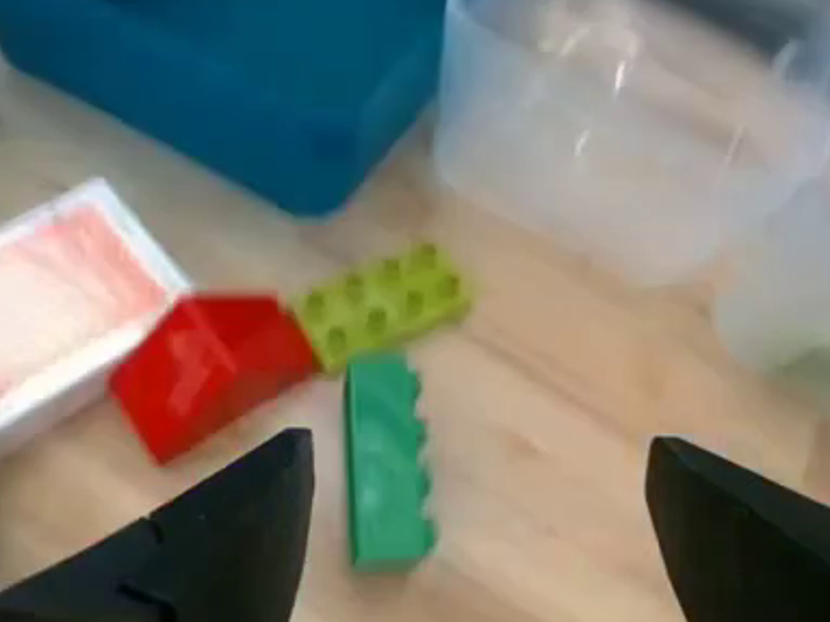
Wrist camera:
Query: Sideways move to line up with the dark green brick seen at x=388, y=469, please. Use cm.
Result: To be in line with the dark green brick seen at x=388, y=469, the fingertips should slide 1.9 centimetres left.
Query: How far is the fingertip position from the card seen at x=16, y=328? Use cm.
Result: The distance separating the card seen at x=16, y=328 from the fingertips is 18.4 centimetres.
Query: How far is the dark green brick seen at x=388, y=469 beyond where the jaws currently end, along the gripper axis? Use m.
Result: Moving straight along its axis, the tool tip reaches the level of the dark green brick seen at x=388, y=469 after 0.088 metres.
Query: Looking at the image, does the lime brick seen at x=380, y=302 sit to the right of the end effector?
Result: Nope
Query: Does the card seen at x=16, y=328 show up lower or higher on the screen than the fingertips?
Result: The card seen at x=16, y=328 is higher in the photo.
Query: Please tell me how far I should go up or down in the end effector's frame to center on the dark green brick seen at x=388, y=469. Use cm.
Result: The gripper's vertical error to the dark green brick seen at x=388, y=469, expressed in its own frame, is 5.3 centimetres down.
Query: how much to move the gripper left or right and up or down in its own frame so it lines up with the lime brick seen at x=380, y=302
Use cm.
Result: Aligning the claw with the lime brick seen at x=380, y=302 in the end effector's frame takes 2.5 centimetres left and 2.2 centimetres down.
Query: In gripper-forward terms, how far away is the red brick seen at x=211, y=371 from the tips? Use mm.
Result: Counting only the direction the gripper points, the red brick seen at x=211, y=371 is ahead of the jaw tips by 103 millimetres.
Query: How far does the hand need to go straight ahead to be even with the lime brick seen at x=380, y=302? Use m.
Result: Along the tool axis, the lime brick seen at x=380, y=302 sits beyond the tool tip by 0.154 metres.
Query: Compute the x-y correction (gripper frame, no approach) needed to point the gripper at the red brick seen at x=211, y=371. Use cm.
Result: The in-plane displacement from the gripper axis to the red brick seen at x=211, y=371 amounts to 7.4 centimetres left and 2.8 centimetres down.
